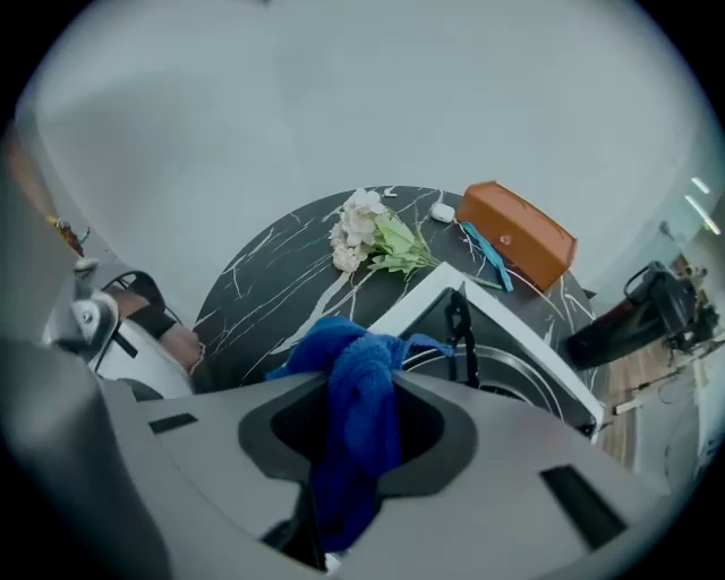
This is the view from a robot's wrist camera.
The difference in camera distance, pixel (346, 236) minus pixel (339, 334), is 5.4 in.
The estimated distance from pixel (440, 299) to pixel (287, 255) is 11.0 in.
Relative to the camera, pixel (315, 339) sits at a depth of 4.4 in.
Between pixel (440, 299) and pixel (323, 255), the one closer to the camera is pixel (440, 299).
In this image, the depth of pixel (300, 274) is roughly 11.0 in.
